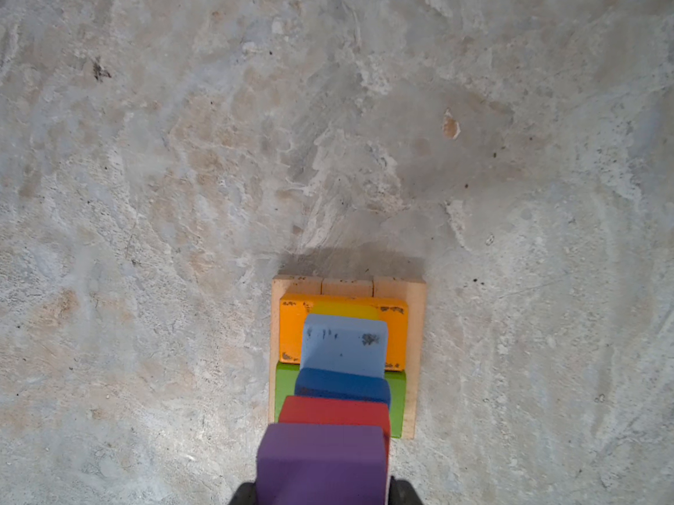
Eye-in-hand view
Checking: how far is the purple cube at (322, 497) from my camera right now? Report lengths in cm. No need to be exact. Roughly 9 cm from the viewpoint.
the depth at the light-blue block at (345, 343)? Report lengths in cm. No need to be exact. I'd estimate 13 cm.
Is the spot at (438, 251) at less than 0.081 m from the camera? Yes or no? No
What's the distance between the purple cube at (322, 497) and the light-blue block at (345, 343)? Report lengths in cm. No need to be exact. They're about 5 cm apart.
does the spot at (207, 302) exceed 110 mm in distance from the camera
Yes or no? Yes
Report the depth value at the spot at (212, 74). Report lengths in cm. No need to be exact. Maybe 20 cm.
